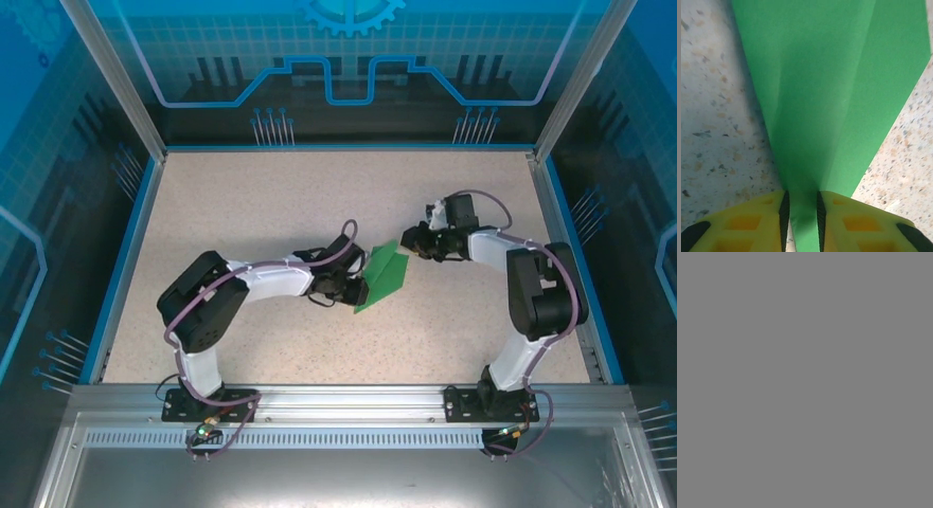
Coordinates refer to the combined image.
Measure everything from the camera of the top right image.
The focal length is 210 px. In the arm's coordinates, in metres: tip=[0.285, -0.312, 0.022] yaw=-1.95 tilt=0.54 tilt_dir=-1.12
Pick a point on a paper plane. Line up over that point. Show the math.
Paper plane: pixel (831, 94)
Going straight down, the gripper lands at: (795, 192)
Offset right in the image ≈ 0.019 m
Offset up in the image ≈ 0.049 m
Image right, in the arm's axes = (cos(yaw), sin(yaw)) = (cos(-1.95), sin(-1.95)) = (-0.370, -0.929)
Image up, in the arm's axes = (-sin(yaw), cos(yaw)) = (0.929, -0.370)
Move = offset right * image right + offset up * image up = 0.019 * (-0.370, -0.929) + 0.049 * (0.929, -0.370) = (0.038, -0.036) m
New position = tip + move = (0.285, -0.312) + (0.038, -0.036) = (0.323, -0.348) m
Distance to move = sqrt(0.038^2 + (-0.036)^2) = 0.052 m
Lined up before moving (within 0.02 m)? 0.052 >= 0.02, so no
